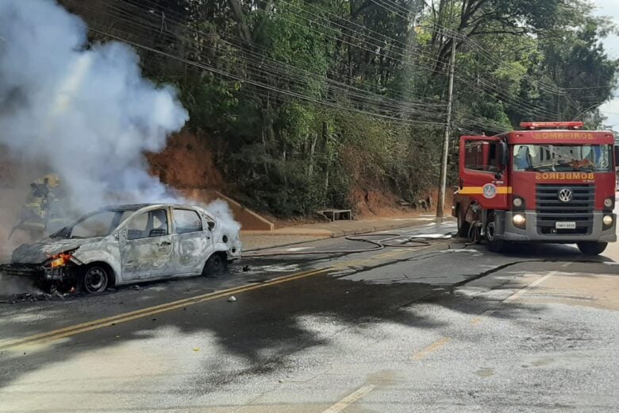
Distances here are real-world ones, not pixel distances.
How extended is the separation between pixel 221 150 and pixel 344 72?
12175 mm

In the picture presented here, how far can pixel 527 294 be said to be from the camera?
8586 millimetres

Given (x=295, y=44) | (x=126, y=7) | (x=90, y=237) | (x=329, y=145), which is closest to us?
(x=90, y=237)

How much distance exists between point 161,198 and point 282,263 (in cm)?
341

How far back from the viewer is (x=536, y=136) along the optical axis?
42.7 ft

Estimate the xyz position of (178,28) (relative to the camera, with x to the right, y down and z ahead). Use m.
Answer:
(-4.44, -6.05, 19.08)

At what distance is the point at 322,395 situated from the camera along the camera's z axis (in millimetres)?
4406

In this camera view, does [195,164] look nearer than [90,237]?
No

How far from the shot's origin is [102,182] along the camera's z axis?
13.3 metres

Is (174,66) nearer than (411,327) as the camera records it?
No

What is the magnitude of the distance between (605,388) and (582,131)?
1009 cm

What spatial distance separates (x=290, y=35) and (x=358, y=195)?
10976 mm

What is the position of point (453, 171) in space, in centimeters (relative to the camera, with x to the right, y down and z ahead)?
(995, -238, 3878)

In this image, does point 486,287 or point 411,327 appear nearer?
point 411,327

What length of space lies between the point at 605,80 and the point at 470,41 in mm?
27153

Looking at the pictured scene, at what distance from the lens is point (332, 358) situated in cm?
538

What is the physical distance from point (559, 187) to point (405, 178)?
2110 centimetres

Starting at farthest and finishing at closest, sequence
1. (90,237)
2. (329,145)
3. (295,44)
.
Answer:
(329,145), (295,44), (90,237)

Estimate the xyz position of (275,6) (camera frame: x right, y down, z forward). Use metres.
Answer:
(-1.30, -7.70, 21.66)

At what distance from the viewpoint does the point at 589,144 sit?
512 inches

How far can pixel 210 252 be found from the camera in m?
10.4

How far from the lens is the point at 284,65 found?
70.3 ft

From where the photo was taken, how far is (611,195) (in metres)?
12.9
